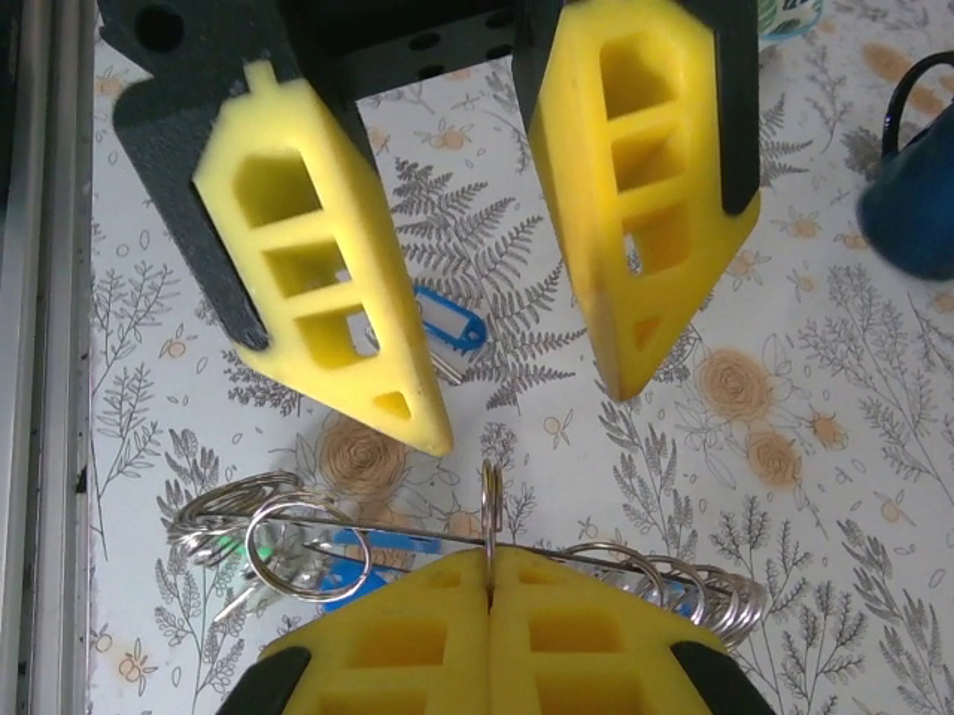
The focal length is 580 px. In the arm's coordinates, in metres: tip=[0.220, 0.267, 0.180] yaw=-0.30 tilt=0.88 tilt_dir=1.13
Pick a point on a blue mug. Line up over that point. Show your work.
Blue mug: pixel (905, 209)
Where the gripper would land: (416, 608)
Offset right in the image ≈ 0.273 m
Offset up in the image ≈ 0.209 m
Image right, in the arm's axes = (cos(yaw), sin(yaw)) = (cos(-0.30), sin(-0.30)) = (0.955, -0.296)
Image up, in the arm's axes = (-sin(yaw), cos(yaw)) = (0.296, 0.955)
Move = offset right × image right + offset up × image up = 0.273 × (0.955, -0.296) + 0.209 × (0.296, 0.955) = (0.323, 0.119) m
Target = tip + move = (0.220, 0.267) + (0.323, 0.119) = (0.543, 0.386) m
Length of the move = √(0.323² + 0.119²) = 0.344 m
Lined up before the move (within 0.02 m)? 0.344 ≥ 0.02, so no
